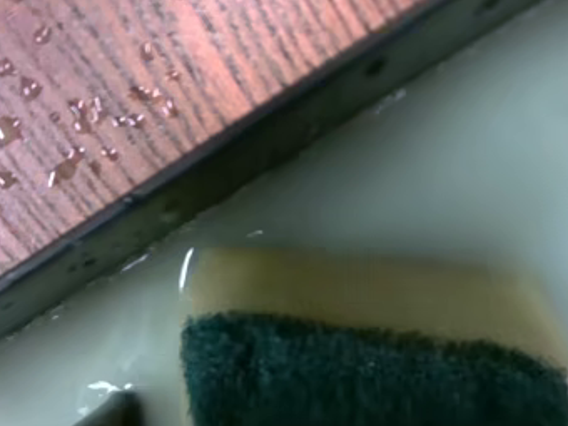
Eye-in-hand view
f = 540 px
the surface at (299, 59) depth value - 9.1 cm.
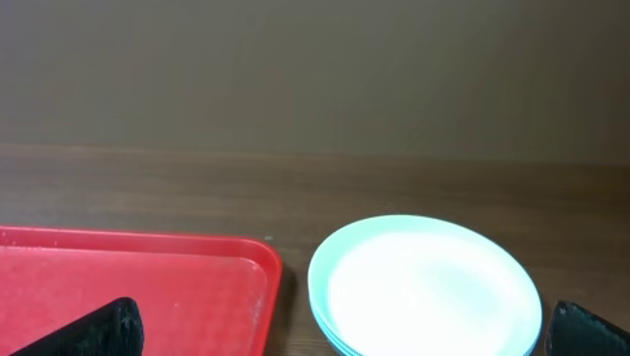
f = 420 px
the surface at (162, 251) depth value - 41.6 cm.
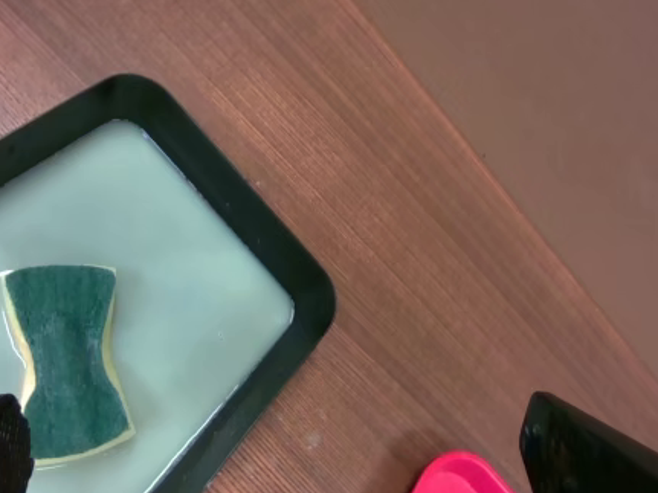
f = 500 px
the surface at (31, 252) depth value - 24.6 cm.
